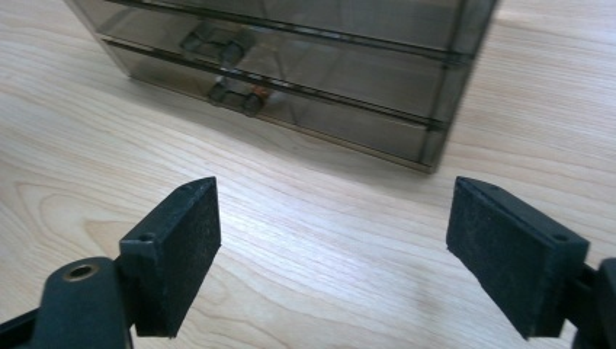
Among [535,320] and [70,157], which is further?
[70,157]

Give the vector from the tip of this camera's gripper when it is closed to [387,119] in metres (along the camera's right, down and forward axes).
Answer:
(0.027, -0.031, 0.030)

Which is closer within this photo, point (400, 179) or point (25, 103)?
point (400, 179)

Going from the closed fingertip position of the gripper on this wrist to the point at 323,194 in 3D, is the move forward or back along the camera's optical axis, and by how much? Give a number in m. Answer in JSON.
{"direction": "forward", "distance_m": 0.053}

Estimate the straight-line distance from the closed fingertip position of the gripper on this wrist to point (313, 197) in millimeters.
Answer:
54

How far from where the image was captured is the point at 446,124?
0.13 meters

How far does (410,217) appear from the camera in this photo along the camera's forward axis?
0.498 ft

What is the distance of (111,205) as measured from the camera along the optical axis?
0.606 feet

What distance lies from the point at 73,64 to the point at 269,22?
0.23 metres

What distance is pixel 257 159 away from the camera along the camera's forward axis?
0.18 meters

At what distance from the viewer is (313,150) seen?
18.0 centimetres

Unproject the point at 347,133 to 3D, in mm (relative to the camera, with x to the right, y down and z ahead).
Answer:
(21, -22, 167)

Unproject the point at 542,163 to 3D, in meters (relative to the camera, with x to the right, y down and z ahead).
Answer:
(0.116, -0.005, 0.154)

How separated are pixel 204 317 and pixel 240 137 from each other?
0.334 feet

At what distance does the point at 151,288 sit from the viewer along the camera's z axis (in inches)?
2.57

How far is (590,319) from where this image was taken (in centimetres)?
6.0

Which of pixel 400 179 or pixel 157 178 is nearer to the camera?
pixel 400 179

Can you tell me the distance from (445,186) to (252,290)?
106mm

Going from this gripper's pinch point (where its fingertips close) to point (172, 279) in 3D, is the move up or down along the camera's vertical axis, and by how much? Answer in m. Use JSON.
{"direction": "down", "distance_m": 0.017}

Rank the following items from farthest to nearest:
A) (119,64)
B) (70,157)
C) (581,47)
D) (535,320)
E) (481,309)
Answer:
1. (119,64)
2. (70,157)
3. (581,47)
4. (481,309)
5. (535,320)

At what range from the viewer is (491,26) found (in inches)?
8.14

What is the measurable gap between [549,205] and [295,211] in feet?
0.39

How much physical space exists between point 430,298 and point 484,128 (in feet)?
0.31

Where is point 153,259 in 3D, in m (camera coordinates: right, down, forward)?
(-0.031, 0.017, 0.063)

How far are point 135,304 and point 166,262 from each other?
0.01m

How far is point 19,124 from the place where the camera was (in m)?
0.24

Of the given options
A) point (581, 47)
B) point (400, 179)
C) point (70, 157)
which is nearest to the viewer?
point (400, 179)
